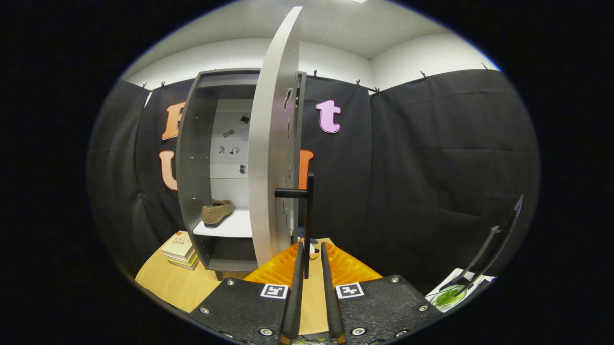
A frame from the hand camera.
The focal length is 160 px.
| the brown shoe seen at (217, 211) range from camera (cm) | 50 |
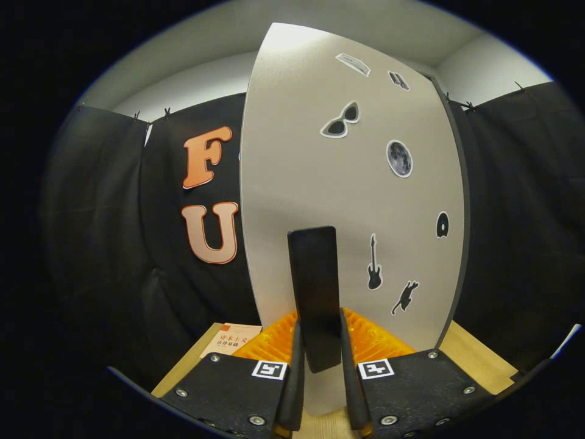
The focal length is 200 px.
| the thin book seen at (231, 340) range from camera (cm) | 57 |
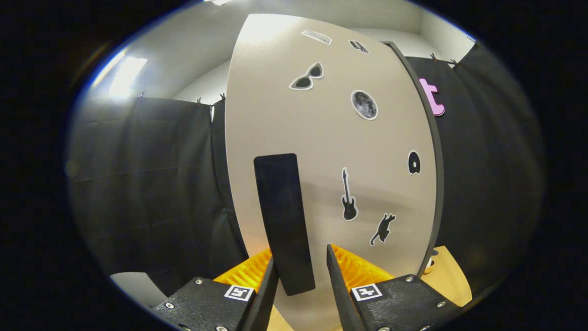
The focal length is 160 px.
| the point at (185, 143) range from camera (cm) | 96 |
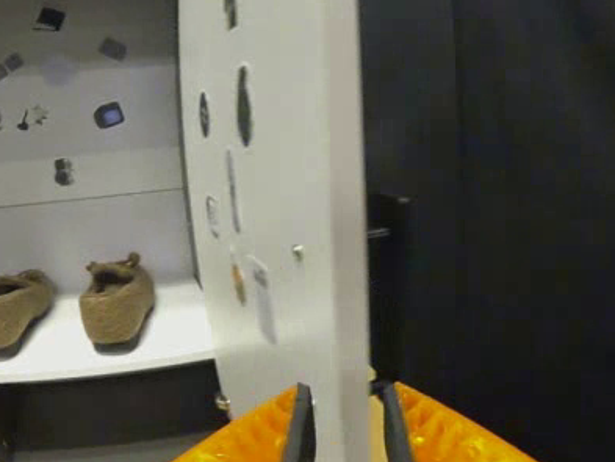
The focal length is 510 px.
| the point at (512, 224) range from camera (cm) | 114 |
